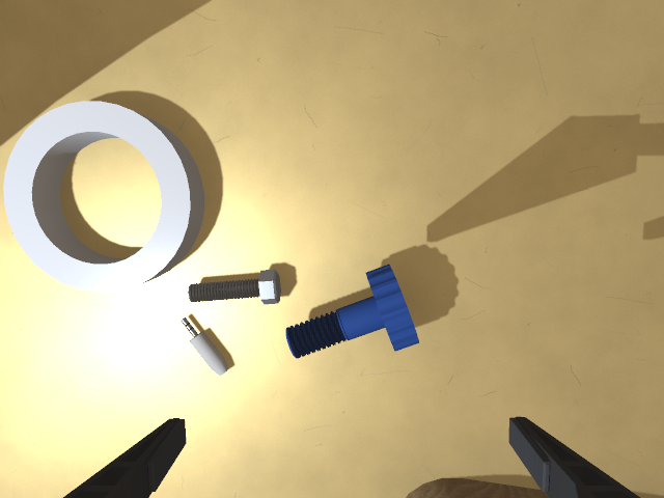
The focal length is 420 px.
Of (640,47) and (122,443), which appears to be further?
(122,443)

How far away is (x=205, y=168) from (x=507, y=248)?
19.4 cm

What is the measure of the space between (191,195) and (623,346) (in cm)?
28.2

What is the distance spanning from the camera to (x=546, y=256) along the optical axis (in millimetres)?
258

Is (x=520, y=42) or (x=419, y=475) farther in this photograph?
(x=419, y=475)

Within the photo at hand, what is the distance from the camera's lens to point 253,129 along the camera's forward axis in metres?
0.26

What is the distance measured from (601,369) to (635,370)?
0.070 ft

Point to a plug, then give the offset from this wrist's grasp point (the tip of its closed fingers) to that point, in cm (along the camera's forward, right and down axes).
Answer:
[206, 350], offset (13.8, -8.3, 1.0)

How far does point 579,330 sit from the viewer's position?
0.862ft

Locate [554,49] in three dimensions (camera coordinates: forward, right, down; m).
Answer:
(0.244, 0.131, -0.117)

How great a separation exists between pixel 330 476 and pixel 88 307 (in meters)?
0.20

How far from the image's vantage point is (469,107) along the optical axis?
249mm

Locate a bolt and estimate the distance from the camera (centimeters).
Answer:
(359, 319), 23.3 centimeters

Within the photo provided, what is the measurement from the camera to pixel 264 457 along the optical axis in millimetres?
280

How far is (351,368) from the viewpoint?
10.66 inches

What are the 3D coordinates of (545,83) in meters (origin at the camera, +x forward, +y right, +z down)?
(0.246, 0.126, -0.098)

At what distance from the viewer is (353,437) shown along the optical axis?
27.6 cm

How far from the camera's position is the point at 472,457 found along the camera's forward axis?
27.5cm

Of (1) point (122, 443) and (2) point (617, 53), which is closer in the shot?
(2) point (617, 53)
